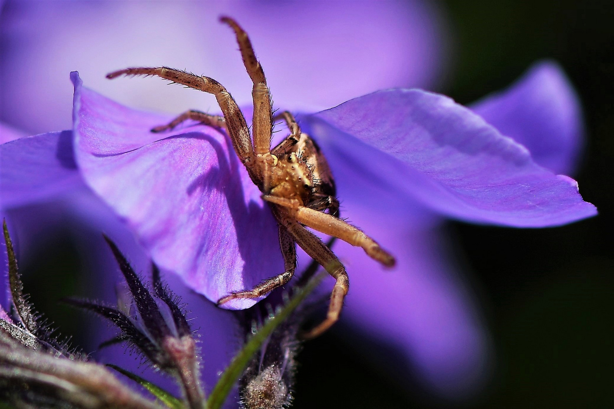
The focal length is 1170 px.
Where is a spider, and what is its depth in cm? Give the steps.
Pixel: (278, 176)
Edges: (220, 19), (347, 289)
Span in pixels = sqrt((347 - 220)^2 + (289 - 19)^2) = 298 px
Physical span: about 1.4 cm
Distance = focal length * physical span / span in pixels = 1170 * 1.4 / 298 = 5.5 cm
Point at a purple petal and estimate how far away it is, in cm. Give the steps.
Pixel: (445, 161)
Edges: (307, 116), (592, 214)
Span in pixels = sqrt((592 - 307)^2 + (214 - 116)^2) = 301 px
Physical span: about 1.2 cm
Distance = focal length * physical span / span in pixels = 1170 * 1.2 / 301 = 4.7 cm
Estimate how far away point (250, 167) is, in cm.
5.3
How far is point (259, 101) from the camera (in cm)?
5.5
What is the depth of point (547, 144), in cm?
6.1
